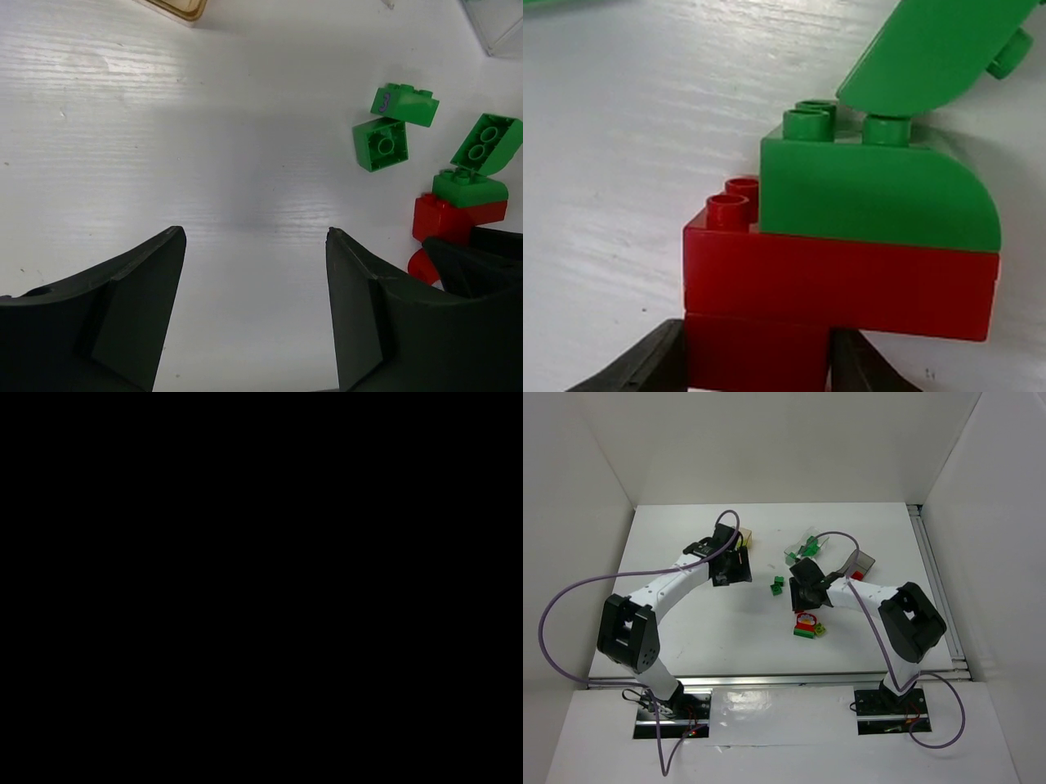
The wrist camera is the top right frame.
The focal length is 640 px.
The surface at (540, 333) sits 18 cm from the camera.
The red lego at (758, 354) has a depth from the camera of 13 cm.
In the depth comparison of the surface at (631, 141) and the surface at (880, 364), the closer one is the surface at (880, 364).
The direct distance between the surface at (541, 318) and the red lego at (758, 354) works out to 8 cm.
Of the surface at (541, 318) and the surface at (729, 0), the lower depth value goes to the surface at (729, 0).
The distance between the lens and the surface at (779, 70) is 15 cm.
